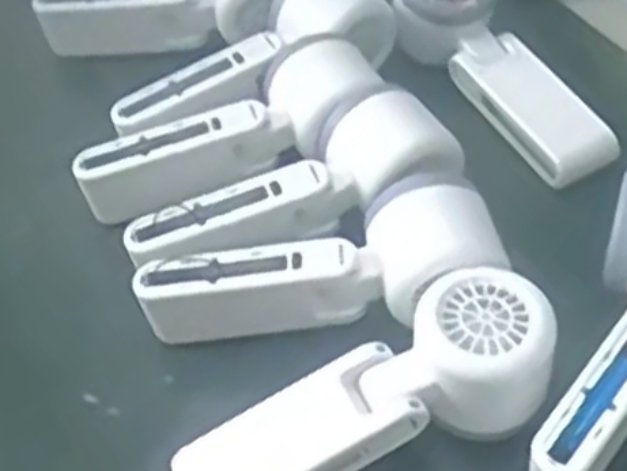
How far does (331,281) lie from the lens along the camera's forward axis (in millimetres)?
463

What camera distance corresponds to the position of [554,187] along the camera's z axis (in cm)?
52.9

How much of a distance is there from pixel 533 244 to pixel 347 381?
0.501 feet

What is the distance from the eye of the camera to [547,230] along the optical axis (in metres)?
0.522

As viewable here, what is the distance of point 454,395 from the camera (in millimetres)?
419

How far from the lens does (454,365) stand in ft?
1.359

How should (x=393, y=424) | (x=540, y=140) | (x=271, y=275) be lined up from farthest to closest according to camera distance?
(x=540, y=140), (x=271, y=275), (x=393, y=424)

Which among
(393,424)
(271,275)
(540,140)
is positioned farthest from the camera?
(540,140)

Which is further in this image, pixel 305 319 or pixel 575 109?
pixel 575 109

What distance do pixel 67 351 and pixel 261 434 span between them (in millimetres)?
121

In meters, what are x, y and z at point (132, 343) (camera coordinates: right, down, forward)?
(-0.085, 0.051, 0.482)

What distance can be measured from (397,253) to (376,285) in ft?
0.060

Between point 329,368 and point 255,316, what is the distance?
6.2 cm

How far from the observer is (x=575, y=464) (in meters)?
0.393

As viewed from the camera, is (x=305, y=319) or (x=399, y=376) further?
(x=305, y=319)

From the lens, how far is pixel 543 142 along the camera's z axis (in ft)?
1.709

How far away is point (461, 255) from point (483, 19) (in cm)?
18.6

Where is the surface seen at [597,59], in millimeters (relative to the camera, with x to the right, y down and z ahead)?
(158, -98, 564)

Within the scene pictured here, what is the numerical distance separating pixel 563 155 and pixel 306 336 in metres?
0.162

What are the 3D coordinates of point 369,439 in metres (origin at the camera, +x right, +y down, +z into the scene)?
(0.022, 0.081, 0.411)

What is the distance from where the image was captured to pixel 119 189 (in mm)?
522

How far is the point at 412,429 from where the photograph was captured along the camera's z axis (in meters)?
0.418

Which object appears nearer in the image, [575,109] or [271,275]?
[271,275]
